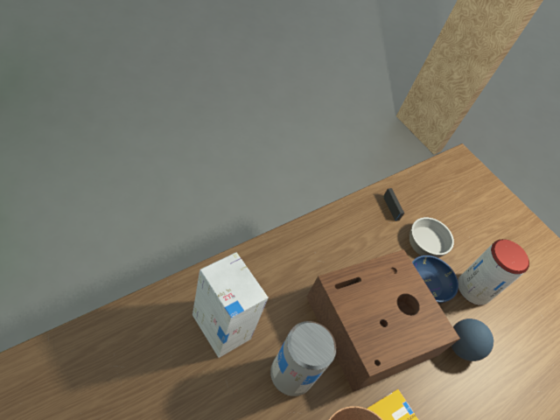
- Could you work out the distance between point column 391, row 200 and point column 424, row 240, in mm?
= 97
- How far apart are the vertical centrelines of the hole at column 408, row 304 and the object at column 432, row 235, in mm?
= 197
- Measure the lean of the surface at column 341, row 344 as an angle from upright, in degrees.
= 0
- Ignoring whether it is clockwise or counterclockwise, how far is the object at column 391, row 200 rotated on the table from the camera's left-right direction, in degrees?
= 73
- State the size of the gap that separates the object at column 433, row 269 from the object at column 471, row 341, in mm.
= 41
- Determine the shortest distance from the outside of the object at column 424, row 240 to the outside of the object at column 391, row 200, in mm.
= 25
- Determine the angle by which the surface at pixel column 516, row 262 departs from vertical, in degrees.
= 90
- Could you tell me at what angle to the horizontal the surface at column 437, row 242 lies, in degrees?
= 0
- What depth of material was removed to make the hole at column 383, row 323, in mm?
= 13
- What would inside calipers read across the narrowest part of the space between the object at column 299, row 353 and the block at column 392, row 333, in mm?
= 44
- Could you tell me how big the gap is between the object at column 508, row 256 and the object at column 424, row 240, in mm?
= 43
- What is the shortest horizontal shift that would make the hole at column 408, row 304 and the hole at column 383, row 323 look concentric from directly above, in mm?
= 57
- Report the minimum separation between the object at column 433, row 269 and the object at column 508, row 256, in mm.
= 11
